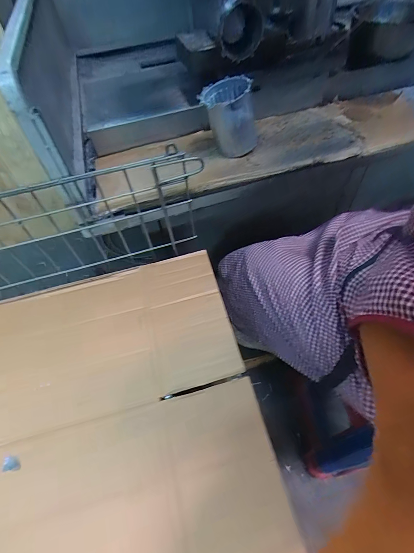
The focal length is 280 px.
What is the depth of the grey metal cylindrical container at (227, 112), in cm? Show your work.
Edge pixels: (228, 77), (228, 158)
Real size ≈ 16.3 cm
Size in pixels = 158 - 77 = 81 px
Distance = focal length * real size / size in pixels = 280 * 16.3 / 81 = 56.3 cm
